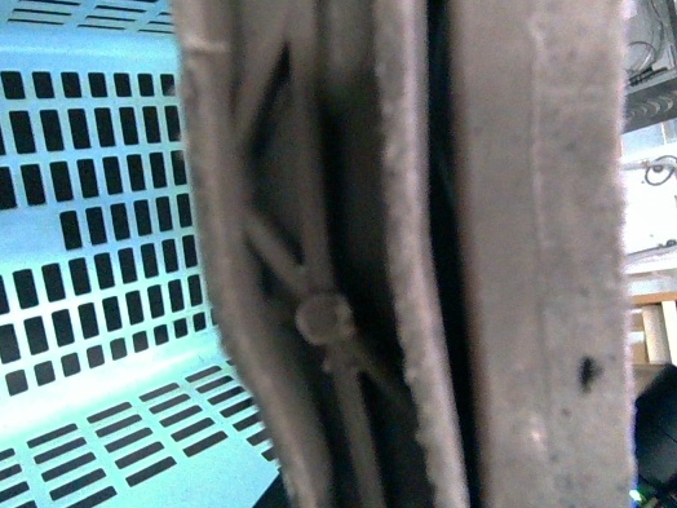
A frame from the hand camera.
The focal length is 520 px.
In this image, is the spot at (58, 229) over 20 inches away from the camera?
Answer:
no
Which one is closer up, the spot at (85, 299) or the spot at (5, 129)?
Answer:
spot at (5, 129)
Compute the depth of the spot at (78, 464) in camera coordinates. (Unit: inches) Number only.
Answer:
10.7
How far away does the spot at (26, 428) sit from the point where this was shot? (Unit: inches) Number only.
Answer:
11.3
From the spot at (26, 428), how far is the spot at (5, 129)? (Unit: inches) Number only.
Answer:
6.3
Give the depth of the spot at (10, 348) relative to the camera. (Unit: inches) Number only.
Answer:
10.9
What distance is the spot at (177, 442) from the camera at? (Unit: inches) Number only.
Answer:
11.3
